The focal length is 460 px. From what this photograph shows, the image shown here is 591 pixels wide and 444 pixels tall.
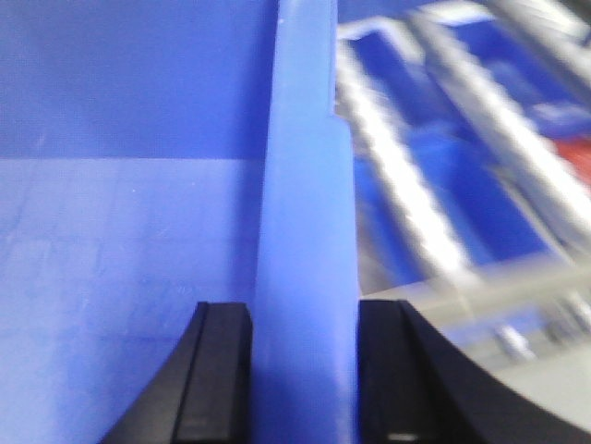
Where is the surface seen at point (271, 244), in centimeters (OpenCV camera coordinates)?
(-0.6, 1.0, 11.5)

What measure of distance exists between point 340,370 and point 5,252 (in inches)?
9.18

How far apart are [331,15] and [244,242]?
0.516ft

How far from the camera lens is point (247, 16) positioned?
0.223 m

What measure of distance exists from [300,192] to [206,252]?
7.15 inches

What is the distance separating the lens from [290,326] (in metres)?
0.103

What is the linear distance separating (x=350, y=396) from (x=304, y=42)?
11.9 cm

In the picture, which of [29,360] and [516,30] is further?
[516,30]

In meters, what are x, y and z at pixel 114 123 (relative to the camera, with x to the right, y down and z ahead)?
(-0.116, -0.053, 0.292)

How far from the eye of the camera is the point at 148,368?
25.4 centimetres

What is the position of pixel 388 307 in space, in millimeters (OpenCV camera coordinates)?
(22, 24, 107)

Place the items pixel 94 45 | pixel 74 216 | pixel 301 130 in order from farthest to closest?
pixel 74 216 > pixel 94 45 > pixel 301 130

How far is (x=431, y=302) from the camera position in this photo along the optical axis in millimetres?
357

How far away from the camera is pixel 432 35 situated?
0.698 meters

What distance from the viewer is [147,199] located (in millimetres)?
306

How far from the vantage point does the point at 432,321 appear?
0.352 metres

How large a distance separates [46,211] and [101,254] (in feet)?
0.175

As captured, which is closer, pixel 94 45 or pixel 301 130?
pixel 301 130

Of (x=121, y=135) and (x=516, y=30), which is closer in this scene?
(x=121, y=135)

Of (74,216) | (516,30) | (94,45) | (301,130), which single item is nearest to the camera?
(301,130)

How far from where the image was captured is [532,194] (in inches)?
19.34

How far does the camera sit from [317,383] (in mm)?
96

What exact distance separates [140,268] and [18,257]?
0.268ft
